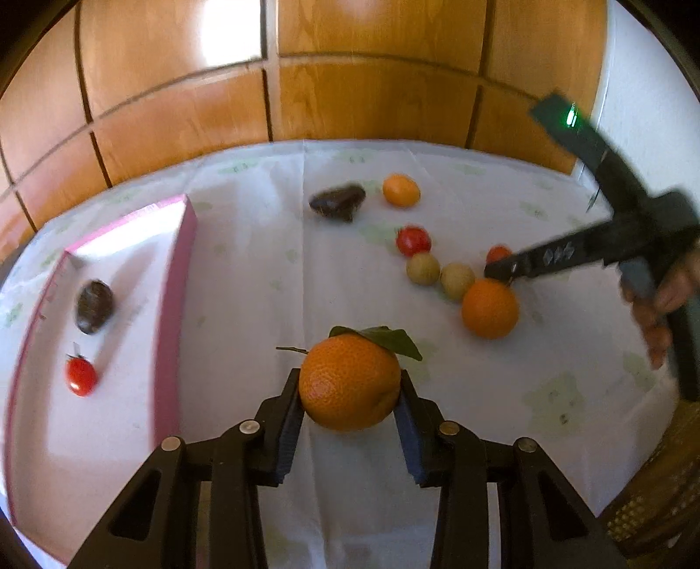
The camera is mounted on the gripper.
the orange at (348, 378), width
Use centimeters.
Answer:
The orange at (348, 378): about 3.7 centimeters.
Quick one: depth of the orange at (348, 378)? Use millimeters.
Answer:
Estimated at 87 millimeters.
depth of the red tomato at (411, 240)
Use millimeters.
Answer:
About 199 millimeters.
